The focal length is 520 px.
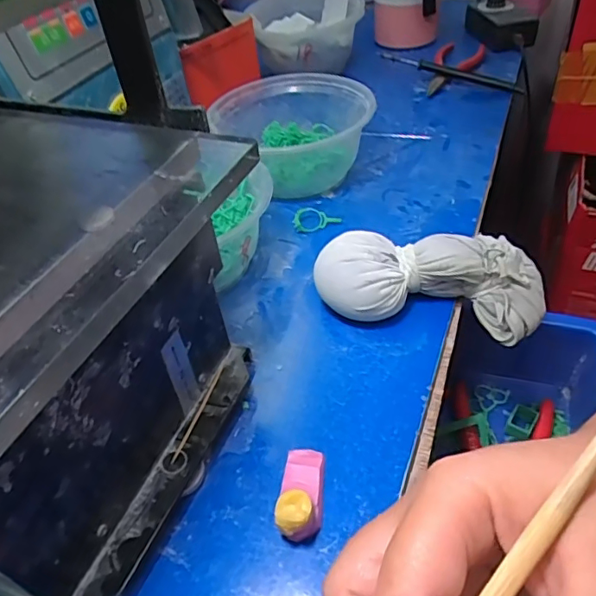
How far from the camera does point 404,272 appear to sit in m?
0.319

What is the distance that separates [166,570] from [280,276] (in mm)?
196

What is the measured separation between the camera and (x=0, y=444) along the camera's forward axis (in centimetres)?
11.5

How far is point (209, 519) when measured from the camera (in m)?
0.250

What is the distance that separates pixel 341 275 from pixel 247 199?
0.303 feet

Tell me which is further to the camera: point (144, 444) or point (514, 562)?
point (144, 444)

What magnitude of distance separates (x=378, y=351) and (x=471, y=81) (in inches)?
14.79

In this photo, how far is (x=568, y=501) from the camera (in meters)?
0.135

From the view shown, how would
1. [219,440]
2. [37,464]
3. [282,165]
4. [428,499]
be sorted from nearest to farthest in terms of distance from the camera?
[428,499] → [37,464] → [219,440] → [282,165]

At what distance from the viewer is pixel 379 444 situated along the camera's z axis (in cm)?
26.8

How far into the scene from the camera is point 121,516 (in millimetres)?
235

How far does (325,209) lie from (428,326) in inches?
5.86

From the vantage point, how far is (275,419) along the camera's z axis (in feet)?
0.930

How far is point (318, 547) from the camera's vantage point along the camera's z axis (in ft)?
0.771

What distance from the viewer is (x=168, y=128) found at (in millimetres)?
205

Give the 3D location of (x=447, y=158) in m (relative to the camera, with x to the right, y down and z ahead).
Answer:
(0.131, -0.122, 0.460)

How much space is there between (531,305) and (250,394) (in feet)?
0.584

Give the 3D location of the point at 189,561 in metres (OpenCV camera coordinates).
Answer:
(-0.049, 0.119, 0.237)

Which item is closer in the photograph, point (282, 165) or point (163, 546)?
point (163, 546)

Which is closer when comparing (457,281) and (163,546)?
(163,546)

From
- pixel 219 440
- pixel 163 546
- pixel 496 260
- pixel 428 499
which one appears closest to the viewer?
pixel 428 499

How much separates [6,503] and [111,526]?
0.240 feet

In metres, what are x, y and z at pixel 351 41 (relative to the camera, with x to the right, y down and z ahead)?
(0.061, -0.287, 0.588)
